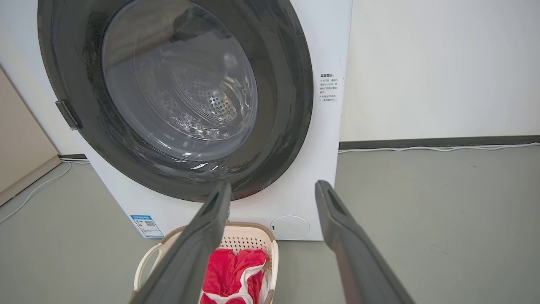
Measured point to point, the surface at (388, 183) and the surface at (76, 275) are 1137mm apart.
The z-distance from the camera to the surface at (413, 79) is 845mm.
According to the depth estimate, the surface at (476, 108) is 880mm from the camera.
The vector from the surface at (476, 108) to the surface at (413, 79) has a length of 339mm.
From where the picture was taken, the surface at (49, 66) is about 365mm away.
